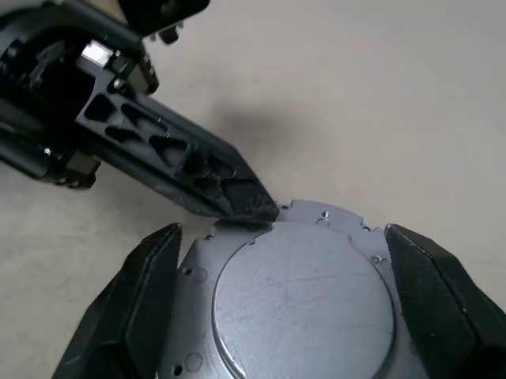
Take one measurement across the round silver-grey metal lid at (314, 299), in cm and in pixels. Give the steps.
Actual size ~ 5.1 cm
Edge pixels: (213, 299), (390, 300)
Apparent size = sqrt((390 - 213)**2 + (300 - 299)**2) = 177 px
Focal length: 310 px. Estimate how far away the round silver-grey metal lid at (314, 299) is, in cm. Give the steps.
Depth = focal length * actual size / apparent size = 310 * 5.1 / 177 = 8.9 cm
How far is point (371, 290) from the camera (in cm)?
9.1
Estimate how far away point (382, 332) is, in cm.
8.2
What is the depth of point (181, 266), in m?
0.100
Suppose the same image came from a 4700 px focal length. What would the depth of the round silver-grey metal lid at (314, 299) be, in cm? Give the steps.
Depth = focal length * actual size / apparent size = 4700 * 5.1 / 177 = 135.4 cm
